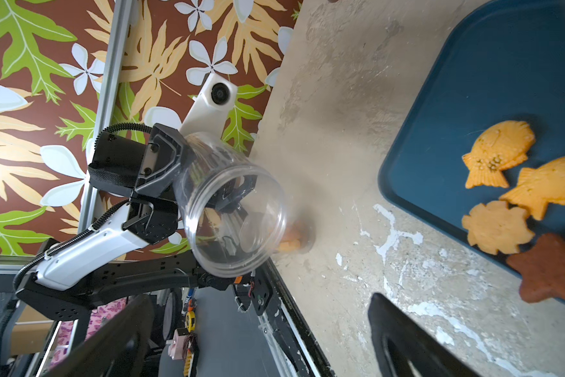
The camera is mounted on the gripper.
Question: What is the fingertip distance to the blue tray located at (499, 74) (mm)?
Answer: 310

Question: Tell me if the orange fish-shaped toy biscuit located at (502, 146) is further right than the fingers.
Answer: yes

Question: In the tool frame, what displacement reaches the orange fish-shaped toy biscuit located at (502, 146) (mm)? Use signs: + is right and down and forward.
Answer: [220, -27, 130]

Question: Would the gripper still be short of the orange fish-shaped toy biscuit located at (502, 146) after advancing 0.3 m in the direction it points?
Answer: no

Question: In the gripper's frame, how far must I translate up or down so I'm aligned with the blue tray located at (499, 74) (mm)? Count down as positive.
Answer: -81

